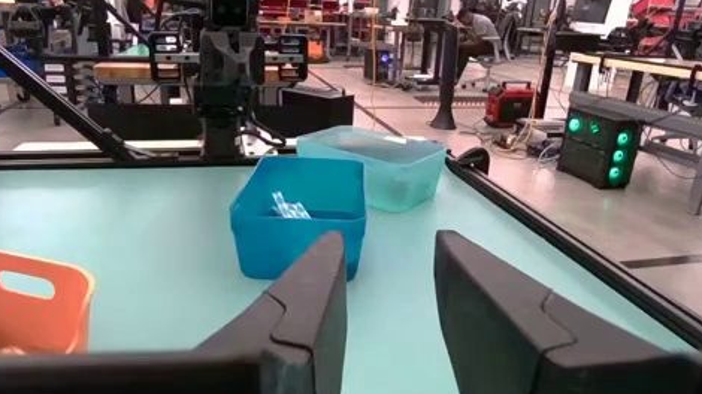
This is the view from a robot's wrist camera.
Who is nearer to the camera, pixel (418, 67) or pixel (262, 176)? pixel (262, 176)
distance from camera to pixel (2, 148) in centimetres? 75.5
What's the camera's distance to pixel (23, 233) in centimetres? 50.4
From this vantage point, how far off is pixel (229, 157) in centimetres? 74.9
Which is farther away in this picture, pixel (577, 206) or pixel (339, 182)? pixel (577, 206)
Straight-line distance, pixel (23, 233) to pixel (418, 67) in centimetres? 491.1
